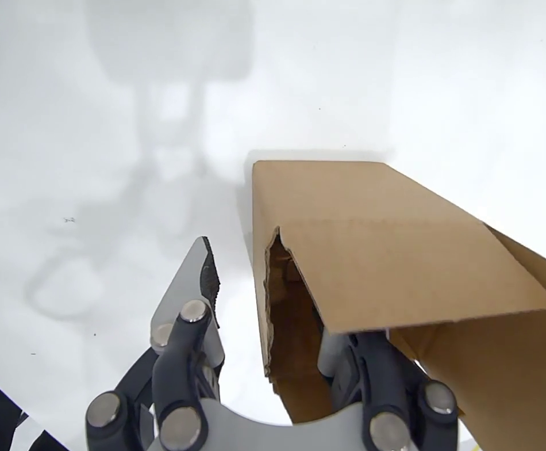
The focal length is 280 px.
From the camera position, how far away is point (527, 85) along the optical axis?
0.16 m

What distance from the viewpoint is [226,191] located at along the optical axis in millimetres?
168

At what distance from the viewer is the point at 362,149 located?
167mm

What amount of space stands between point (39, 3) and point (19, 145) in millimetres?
66

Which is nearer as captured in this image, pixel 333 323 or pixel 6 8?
pixel 333 323

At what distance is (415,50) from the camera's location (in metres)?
0.14

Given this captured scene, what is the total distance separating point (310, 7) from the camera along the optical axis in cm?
13.1

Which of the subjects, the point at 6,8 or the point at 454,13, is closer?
the point at 6,8

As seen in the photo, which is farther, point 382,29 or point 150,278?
point 150,278

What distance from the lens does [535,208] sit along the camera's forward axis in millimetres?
205

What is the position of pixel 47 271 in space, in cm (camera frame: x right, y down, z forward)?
(-14.3, 2.9, 17.6)

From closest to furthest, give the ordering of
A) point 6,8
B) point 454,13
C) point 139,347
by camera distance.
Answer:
point 6,8, point 454,13, point 139,347

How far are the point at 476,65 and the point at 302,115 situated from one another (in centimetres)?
10.7

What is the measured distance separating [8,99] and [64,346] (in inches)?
6.85

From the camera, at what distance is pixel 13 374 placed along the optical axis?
0.706 ft

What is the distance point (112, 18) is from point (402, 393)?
0.18 m

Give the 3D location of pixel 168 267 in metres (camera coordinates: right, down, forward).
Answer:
(-0.072, 0.029, 0.188)

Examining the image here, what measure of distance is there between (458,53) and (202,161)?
15.6cm

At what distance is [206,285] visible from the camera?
0.10m

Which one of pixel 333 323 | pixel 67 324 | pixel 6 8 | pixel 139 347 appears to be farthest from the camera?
pixel 139 347

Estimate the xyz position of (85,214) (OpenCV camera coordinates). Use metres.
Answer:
(-0.108, -0.006, 0.163)

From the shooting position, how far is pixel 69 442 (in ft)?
0.89

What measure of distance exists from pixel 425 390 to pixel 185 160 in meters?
0.15
